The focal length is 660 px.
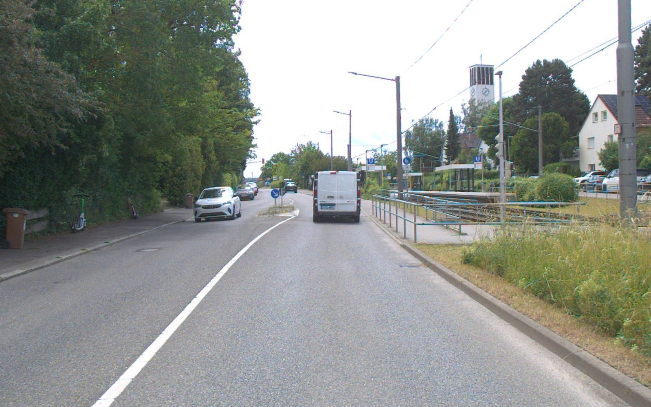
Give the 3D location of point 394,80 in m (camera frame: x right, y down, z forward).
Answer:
(5.08, -8.61, 47.95)

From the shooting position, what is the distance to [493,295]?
27.6 feet

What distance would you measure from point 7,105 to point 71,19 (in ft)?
16.2

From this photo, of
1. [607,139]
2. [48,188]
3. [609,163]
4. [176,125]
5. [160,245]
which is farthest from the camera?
[607,139]

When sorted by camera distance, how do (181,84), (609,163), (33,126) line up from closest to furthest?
(33,126), (181,84), (609,163)

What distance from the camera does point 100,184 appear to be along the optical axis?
2505 centimetres

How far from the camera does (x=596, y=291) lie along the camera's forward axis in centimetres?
641

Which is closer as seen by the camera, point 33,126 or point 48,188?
point 33,126

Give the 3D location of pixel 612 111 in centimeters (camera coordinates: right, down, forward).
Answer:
(3155, -971, 7188)

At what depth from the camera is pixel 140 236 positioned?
20318mm

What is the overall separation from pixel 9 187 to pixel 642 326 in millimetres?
15912

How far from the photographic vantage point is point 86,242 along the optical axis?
17540mm

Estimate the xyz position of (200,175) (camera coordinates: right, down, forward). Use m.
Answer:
(-9.63, -2.02, 50.52)

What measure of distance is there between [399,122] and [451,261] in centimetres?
3681

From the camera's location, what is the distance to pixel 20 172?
57.0 feet

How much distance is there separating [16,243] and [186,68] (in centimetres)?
1134

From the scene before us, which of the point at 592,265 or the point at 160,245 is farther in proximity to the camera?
the point at 160,245

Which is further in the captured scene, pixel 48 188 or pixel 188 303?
pixel 48 188

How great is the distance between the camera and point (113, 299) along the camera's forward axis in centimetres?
888

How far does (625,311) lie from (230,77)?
4395 centimetres

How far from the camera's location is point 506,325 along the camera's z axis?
24.0ft

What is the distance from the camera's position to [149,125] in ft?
85.7

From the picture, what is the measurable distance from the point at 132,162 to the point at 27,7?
17446 millimetres
